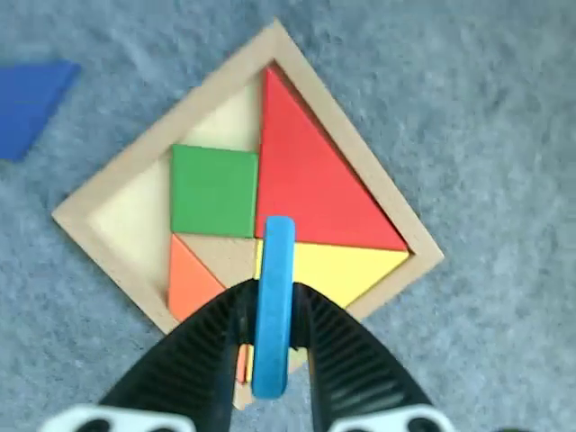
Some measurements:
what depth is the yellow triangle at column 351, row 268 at 179 mm.
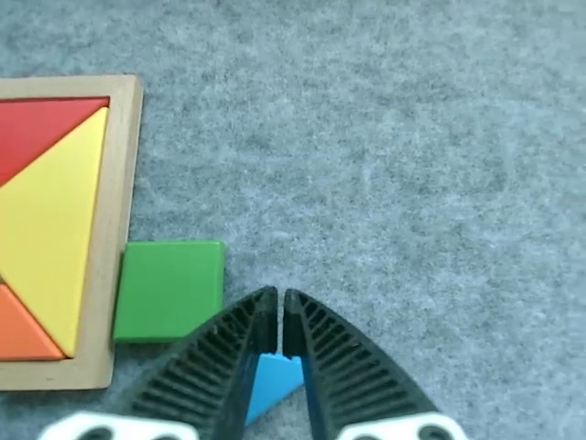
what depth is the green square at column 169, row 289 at 144 mm.
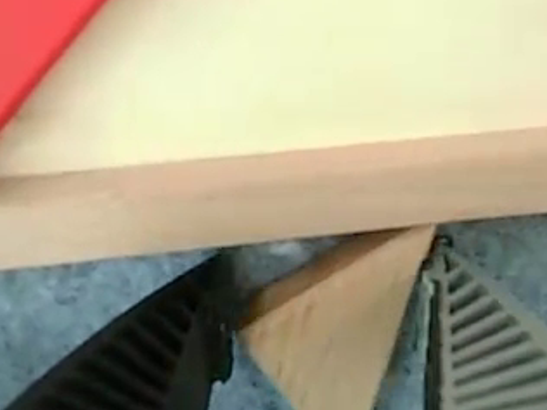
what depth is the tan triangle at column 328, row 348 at 119 mm.
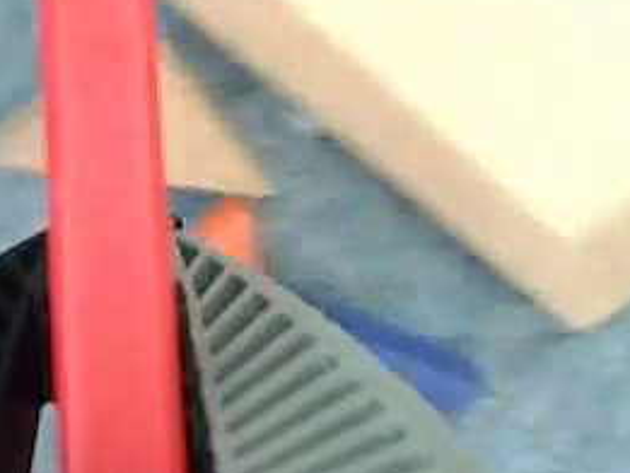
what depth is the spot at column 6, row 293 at 111 mm.
